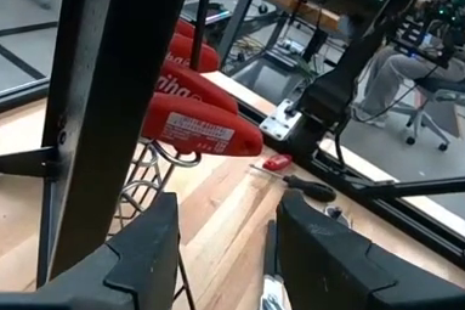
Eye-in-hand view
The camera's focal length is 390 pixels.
- the red handle at (185, 123) distance (gripper tips) (millimeters): 81
